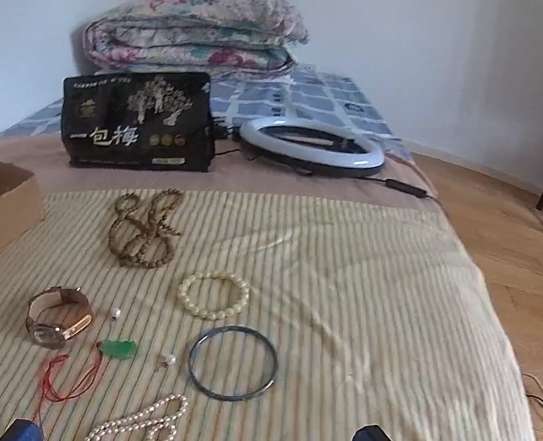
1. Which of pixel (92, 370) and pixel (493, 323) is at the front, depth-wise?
pixel (92, 370)
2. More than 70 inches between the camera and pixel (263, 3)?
no
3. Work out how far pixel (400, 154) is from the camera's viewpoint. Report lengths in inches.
30.2 inches
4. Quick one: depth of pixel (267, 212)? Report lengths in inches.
17.7 inches
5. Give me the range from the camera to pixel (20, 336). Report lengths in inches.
10.0 inches
